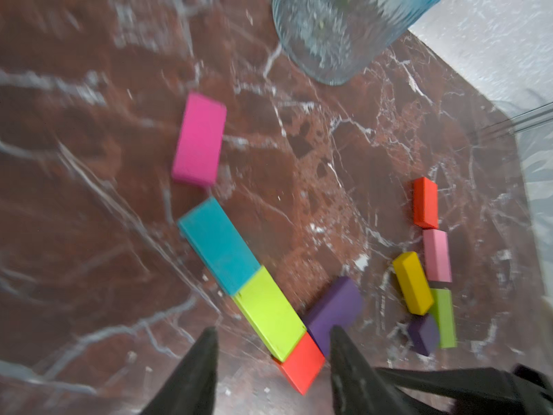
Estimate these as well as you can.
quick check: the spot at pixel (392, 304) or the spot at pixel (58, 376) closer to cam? Looks like the spot at pixel (58, 376).
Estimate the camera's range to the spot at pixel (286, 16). The spot at pixel (286, 16) sits about 226 millimeters away.
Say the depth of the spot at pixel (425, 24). Maybe 424 millimeters.
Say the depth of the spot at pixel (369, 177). 277 millimeters from the camera.
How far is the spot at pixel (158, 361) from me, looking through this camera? About 144 millimeters.
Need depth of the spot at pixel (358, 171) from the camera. I'd say 269 millimeters.
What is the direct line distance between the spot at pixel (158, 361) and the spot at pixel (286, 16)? Around 289 millimeters.
